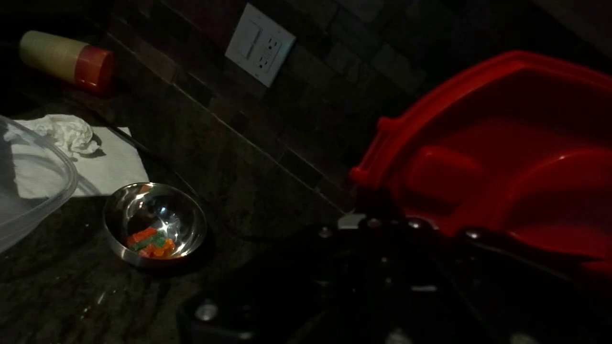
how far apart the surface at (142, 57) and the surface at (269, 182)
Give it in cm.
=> 40.7
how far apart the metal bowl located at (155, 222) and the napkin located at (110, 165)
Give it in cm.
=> 13.6
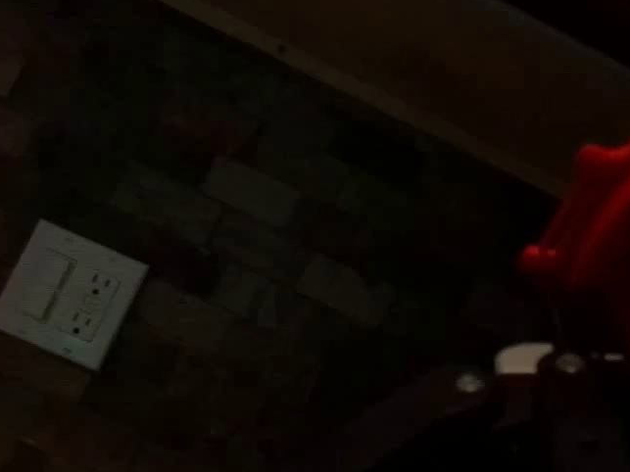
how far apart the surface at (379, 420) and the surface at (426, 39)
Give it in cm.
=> 51.2
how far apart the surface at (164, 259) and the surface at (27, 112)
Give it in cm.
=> 19.9
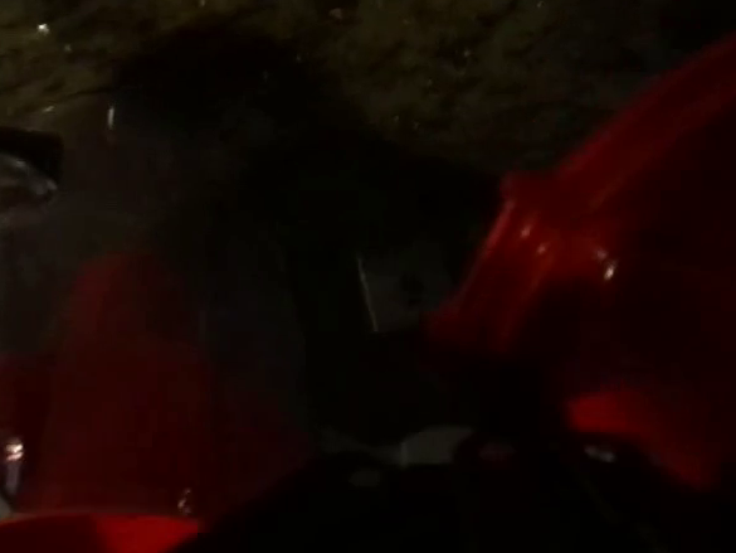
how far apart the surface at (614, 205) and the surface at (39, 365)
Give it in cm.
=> 16.4
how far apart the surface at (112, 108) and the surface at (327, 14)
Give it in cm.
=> 10.3
